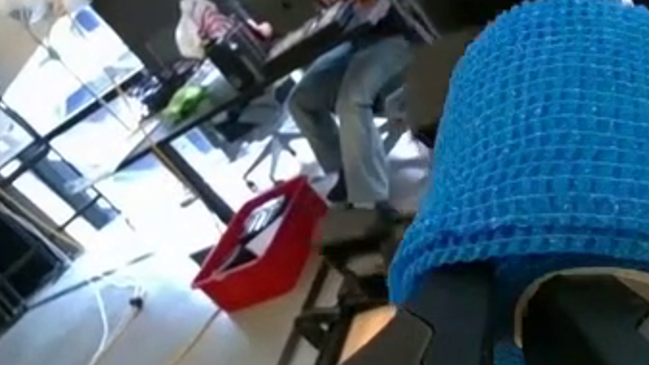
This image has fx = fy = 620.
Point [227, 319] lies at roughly 2.75 m from the camera.
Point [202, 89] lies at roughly 2.51 m from the camera.
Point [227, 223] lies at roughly 3.22 m from the camera.
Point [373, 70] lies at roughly 2.39 m from the camera.
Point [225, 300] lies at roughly 2.75 m from the camera.
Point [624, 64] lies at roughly 0.10 m from the camera.
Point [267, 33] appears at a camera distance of 2.29 m.
